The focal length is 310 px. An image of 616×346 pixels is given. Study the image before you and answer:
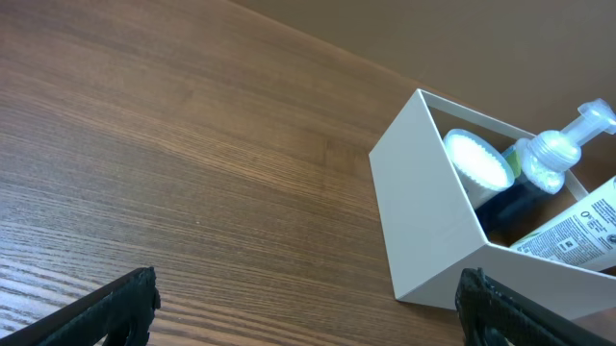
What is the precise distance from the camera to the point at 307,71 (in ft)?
1.55

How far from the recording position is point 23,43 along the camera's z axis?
29.8 cm

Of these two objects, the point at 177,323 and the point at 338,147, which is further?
the point at 338,147

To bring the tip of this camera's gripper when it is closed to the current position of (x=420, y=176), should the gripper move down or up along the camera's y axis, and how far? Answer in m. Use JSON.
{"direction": "up", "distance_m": 0.031}

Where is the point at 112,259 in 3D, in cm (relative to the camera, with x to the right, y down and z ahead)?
(-13.3, 5.7, 20.6)

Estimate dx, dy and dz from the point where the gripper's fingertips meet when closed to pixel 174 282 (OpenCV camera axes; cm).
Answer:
(-9.2, 4.0, 11.7)

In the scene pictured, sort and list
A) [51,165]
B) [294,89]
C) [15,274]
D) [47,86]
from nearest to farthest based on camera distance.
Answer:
[15,274] → [51,165] → [47,86] → [294,89]

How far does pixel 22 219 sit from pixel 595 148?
0.97m

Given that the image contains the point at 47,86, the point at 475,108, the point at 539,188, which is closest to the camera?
the point at 47,86

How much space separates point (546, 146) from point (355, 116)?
224mm

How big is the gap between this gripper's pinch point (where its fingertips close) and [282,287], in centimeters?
15.5

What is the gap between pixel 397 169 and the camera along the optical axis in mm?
325

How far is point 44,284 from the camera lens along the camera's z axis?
0.18 meters

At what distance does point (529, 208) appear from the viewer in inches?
13.14

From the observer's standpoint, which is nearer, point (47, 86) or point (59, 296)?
point (59, 296)

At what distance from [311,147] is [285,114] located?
0.186 feet

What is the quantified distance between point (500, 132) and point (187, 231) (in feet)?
1.15

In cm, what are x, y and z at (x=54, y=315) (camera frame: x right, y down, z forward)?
(-5.3, 3.0, 6.4)

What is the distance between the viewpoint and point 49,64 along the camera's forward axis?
0.29m

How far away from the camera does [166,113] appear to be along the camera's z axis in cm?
31.0

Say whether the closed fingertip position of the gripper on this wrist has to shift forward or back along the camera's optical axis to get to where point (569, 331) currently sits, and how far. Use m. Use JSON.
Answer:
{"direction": "back", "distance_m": 0.036}

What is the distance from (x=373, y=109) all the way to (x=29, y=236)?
417mm

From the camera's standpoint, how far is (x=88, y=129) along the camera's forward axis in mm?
264

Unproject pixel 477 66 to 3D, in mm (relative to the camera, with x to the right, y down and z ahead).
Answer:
(315, -202, 586)

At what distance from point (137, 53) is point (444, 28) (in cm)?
48.5

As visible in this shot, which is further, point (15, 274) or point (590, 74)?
point (590, 74)

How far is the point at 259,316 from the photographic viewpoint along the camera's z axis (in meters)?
0.22
